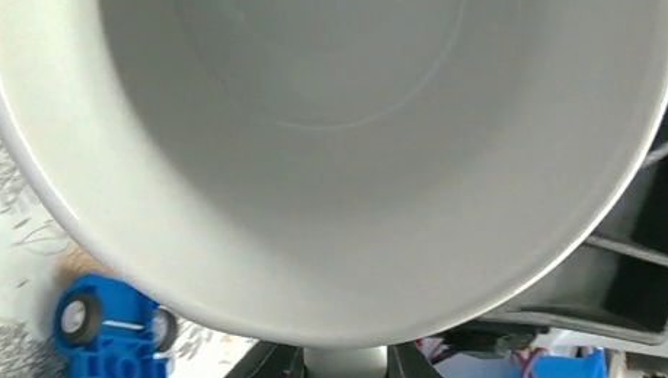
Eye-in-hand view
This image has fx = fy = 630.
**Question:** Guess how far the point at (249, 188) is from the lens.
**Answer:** 0.113 metres

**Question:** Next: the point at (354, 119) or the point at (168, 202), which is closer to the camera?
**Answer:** The point at (168, 202)

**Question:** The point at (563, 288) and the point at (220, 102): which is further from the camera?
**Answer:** The point at (563, 288)

